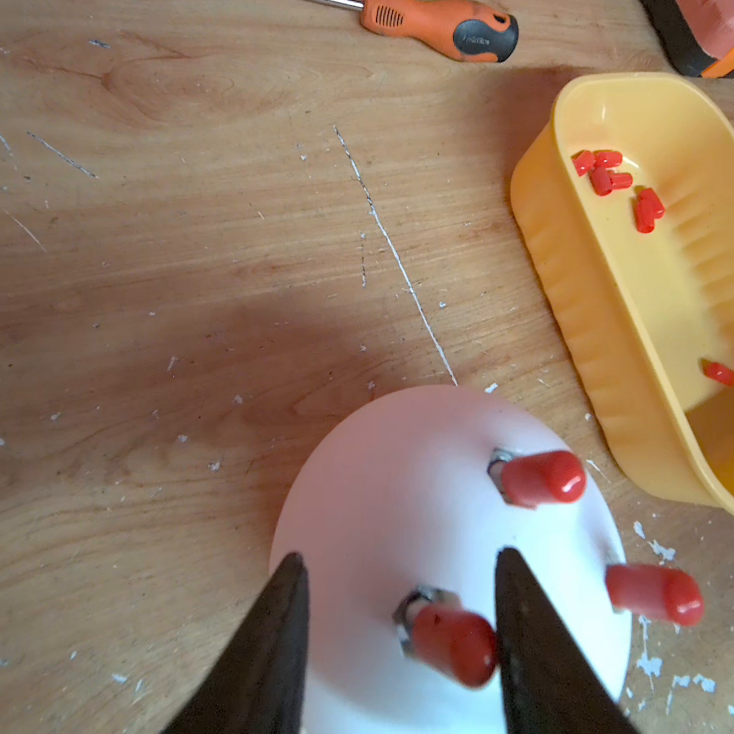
How much up-down offset separates the yellow tray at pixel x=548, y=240 from the TCP's approach line in the tool frame, in millimeters? Up 3 mm
How far do I shift left or right to line up with the yellow tray, in millimeters? Right 91 mm
